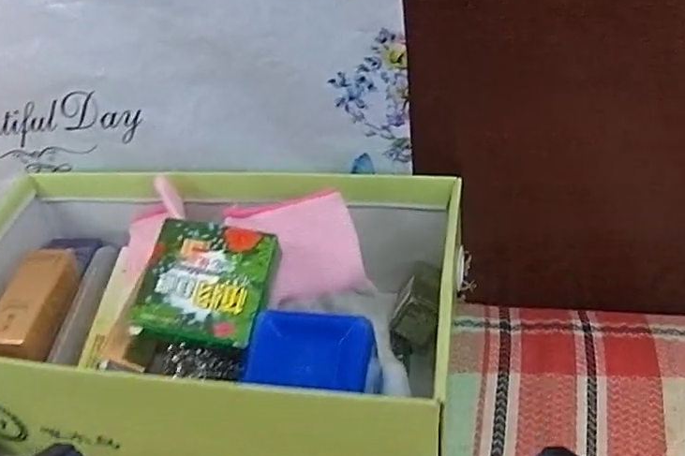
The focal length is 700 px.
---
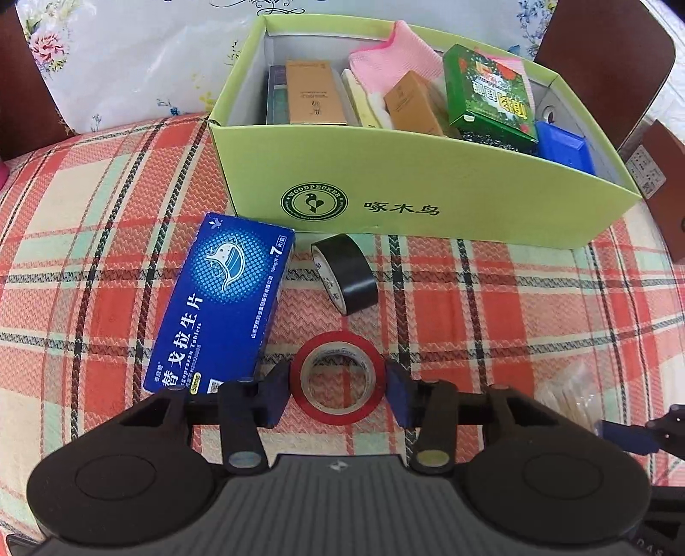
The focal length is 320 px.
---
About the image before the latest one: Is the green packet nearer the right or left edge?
Left.
